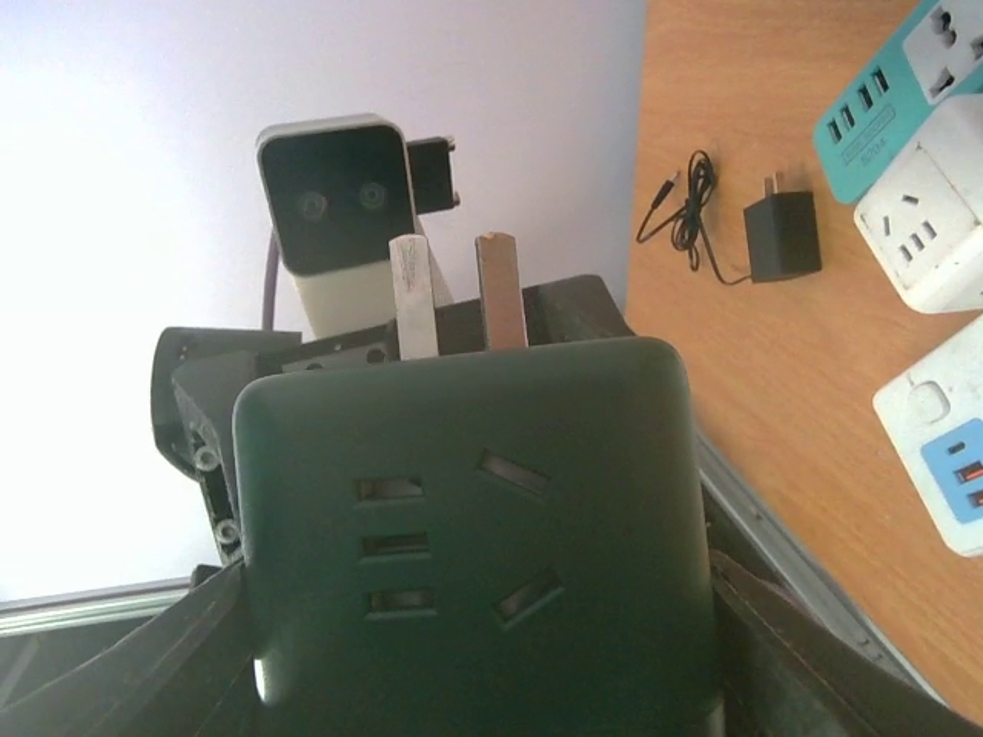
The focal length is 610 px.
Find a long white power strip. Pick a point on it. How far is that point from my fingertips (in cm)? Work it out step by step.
Where the fingertips would meet: at (491, 578), depth ≈ 9.5 cm
Long white power strip: at (919, 218), depth ≈ 21.7 cm
Ahead = object depth − fingertip depth = 21.7 − 9.5 = 12.2 cm
Right of the fingertips ≈ 15.6 cm
Down from the fingertips ≈ -8.7 cm
Total distance = √(ahead² + right² + down²) = √(12.2² + 15.6² + (-8.7)²) = 21.6 cm
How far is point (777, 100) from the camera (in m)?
0.373
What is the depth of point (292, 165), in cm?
17.2
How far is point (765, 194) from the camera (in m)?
0.372
